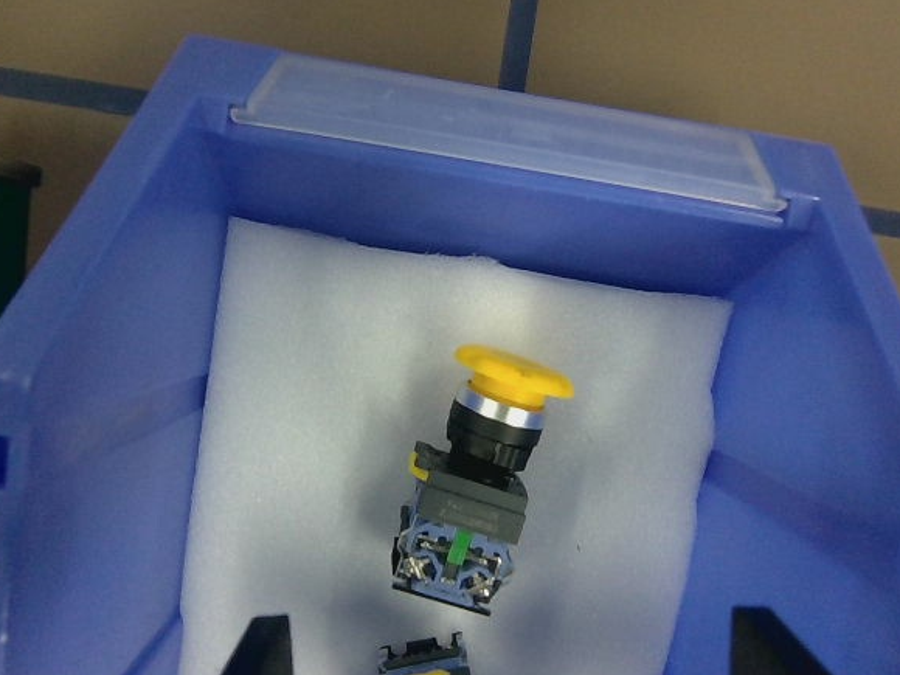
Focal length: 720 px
Question: How far the fingers are from the yellow-capped button at [488, 469]? Answer in centimetres.
Answer: 6.3 cm

